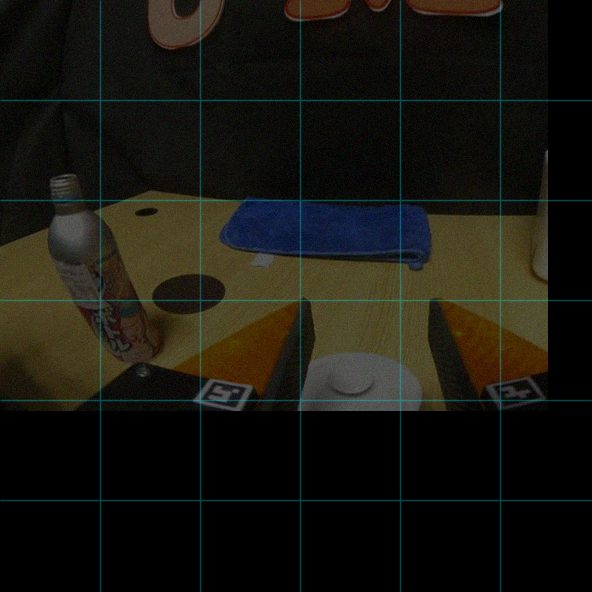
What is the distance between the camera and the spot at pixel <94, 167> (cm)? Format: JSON {"value_cm": 87.9}
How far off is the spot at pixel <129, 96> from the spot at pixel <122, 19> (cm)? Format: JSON {"value_cm": 21.3}
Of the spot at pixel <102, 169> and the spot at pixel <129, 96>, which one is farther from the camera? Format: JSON {"value": "spot at pixel <102, 169>"}
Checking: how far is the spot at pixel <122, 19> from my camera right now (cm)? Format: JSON {"value_cm": 59.5}
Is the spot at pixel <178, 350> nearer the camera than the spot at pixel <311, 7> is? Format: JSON {"value": true}
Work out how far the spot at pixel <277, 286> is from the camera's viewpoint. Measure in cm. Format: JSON {"value_cm": 36.1}
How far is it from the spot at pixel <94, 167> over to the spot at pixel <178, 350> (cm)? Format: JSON {"value_cm": 81.1}
